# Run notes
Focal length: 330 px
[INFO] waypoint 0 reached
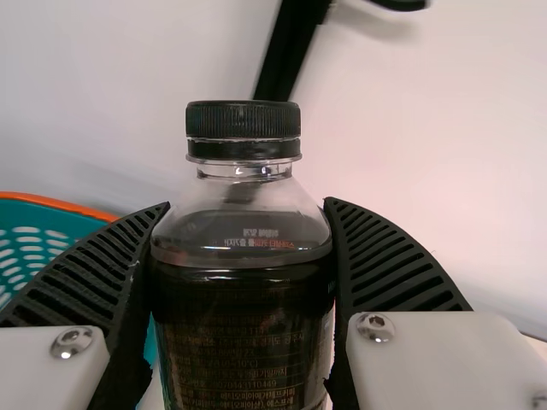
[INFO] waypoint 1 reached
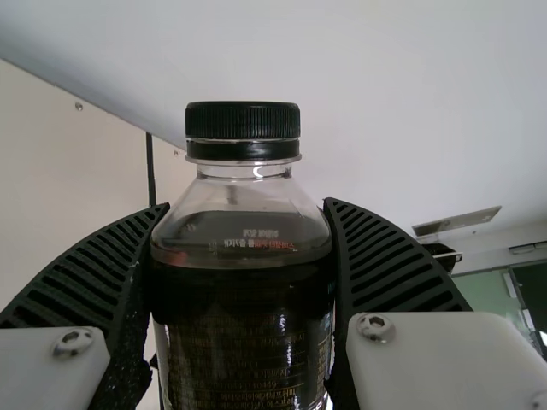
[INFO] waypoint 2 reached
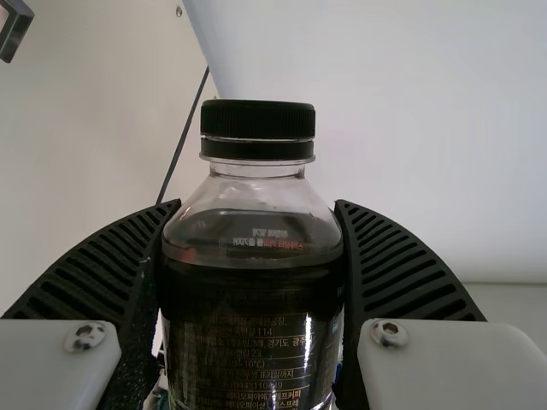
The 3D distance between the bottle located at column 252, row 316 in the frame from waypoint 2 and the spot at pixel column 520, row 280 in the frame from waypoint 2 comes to 143 cm.
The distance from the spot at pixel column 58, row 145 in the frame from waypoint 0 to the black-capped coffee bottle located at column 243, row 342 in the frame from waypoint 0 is 52 cm.
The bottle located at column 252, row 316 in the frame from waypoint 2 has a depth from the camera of 9 cm.
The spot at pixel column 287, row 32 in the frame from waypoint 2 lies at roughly 57 cm from the camera.
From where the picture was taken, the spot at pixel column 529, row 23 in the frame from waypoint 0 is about 31 cm away.
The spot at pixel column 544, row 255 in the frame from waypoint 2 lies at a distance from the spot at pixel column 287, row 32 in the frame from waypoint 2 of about 101 cm.
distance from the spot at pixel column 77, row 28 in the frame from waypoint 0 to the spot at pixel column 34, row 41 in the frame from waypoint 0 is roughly 6 cm
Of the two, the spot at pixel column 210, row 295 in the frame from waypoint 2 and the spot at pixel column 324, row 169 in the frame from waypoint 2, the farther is the spot at pixel column 324, row 169 in the frame from waypoint 2.
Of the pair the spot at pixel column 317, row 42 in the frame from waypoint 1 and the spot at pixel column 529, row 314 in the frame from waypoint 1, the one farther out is the spot at pixel column 529, row 314 in the frame from waypoint 1.
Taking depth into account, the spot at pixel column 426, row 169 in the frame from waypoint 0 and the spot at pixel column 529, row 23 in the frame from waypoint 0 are 18 cm apart.
